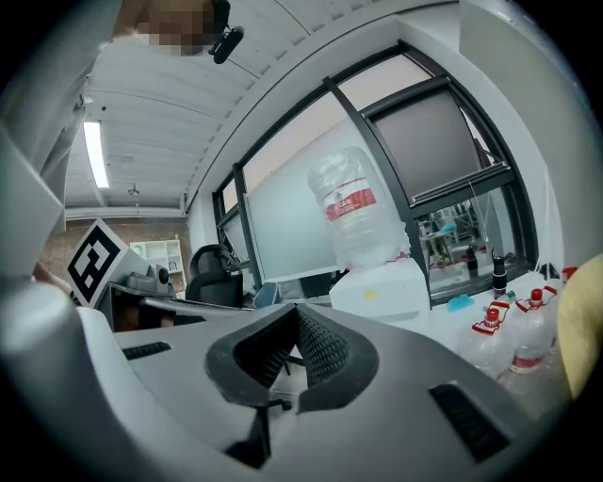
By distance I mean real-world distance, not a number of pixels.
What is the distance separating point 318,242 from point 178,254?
114.45 inches

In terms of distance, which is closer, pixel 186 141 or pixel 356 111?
pixel 356 111

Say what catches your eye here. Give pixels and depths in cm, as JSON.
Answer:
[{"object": "dispenser", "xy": [382, 288], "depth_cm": 36.6}]

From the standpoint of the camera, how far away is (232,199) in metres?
2.263

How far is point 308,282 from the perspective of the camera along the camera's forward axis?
164.2 centimetres

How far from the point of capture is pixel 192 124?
1289mm

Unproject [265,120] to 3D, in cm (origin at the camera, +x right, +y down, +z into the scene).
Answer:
(-42.0, -141.1, 141.9)

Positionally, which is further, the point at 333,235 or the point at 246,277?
the point at 246,277

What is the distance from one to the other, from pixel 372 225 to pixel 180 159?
2762mm

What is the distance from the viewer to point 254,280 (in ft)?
5.867

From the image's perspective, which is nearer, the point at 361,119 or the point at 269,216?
the point at 361,119

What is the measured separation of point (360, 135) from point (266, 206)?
1.260 meters

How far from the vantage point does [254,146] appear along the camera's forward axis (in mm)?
1744

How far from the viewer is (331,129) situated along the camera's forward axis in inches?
44.14

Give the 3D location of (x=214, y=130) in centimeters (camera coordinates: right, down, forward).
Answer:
(-118.8, -148.6, 152.4)

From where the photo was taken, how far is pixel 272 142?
160.1cm

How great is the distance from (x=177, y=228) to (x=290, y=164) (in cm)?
291.0

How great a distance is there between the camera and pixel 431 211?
713 millimetres
